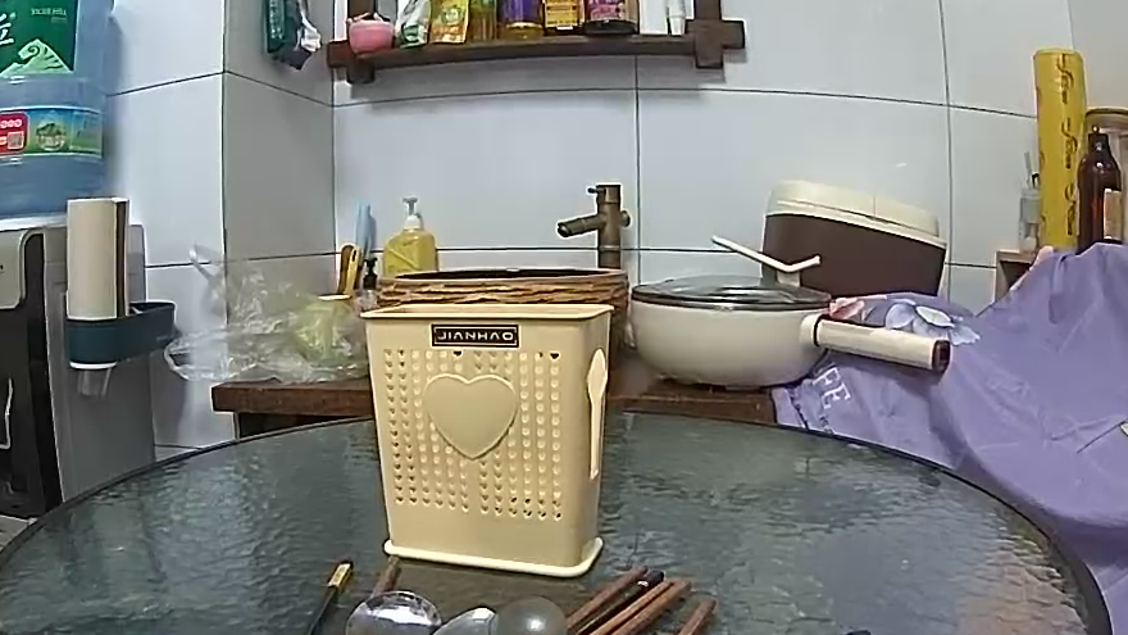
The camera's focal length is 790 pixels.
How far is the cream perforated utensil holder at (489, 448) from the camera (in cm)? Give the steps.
Physical size ≈ 16.0 cm
Edges: (489, 304), (489, 566)
Size in the image = 566 - 304 = 262 px
Distance = focal length × physical size / size in the image = 790 × 16.0 / 262 = 48.2 cm
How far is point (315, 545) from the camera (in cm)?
52.3
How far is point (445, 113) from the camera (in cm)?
142.7
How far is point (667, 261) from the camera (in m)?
1.393
